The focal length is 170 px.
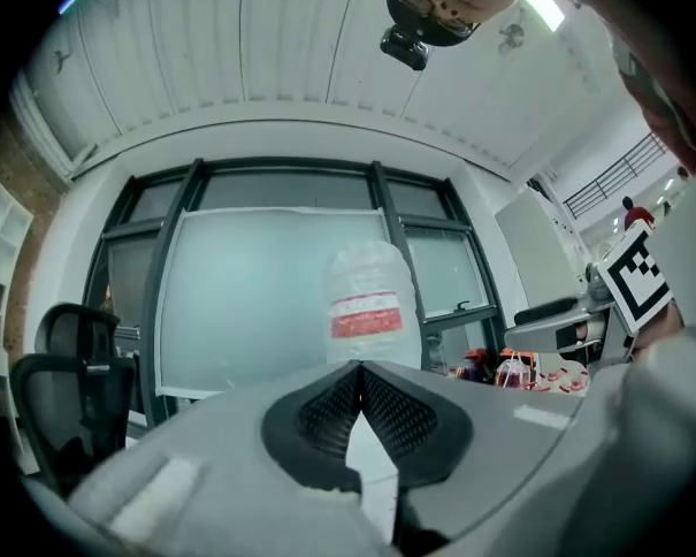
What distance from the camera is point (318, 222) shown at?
119.6 cm

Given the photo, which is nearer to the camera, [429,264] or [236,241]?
[236,241]

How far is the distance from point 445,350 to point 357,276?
1.475 m

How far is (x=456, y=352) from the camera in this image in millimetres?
1414

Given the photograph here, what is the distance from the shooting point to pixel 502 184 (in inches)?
61.84

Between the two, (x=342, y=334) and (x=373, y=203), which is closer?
(x=342, y=334)

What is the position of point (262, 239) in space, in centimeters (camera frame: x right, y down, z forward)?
(-56.0, -25.2, 106.8)

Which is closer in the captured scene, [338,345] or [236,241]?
[338,345]

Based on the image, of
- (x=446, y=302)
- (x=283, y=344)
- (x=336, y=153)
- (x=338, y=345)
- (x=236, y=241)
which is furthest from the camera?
(x=336, y=153)

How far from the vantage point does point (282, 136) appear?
1.121 m

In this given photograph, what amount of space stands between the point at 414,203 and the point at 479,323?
133.5cm

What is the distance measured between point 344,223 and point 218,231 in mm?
893

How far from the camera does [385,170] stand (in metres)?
1.511

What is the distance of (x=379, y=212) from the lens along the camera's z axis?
133.4 centimetres

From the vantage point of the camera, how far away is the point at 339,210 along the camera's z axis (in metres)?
1.270

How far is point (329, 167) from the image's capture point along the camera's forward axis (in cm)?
142.0

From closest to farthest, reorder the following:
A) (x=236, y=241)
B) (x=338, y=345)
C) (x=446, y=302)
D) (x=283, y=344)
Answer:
1. (x=338, y=345)
2. (x=283, y=344)
3. (x=236, y=241)
4. (x=446, y=302)

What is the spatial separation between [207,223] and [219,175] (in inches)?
24.28

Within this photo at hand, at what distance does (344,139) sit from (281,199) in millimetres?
731

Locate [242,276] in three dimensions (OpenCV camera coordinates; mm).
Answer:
(-640, -10, 966)

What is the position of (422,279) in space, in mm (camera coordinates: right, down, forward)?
(549, 4, 1207)

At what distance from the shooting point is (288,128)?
106.8 centimetres

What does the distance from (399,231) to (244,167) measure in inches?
56.94
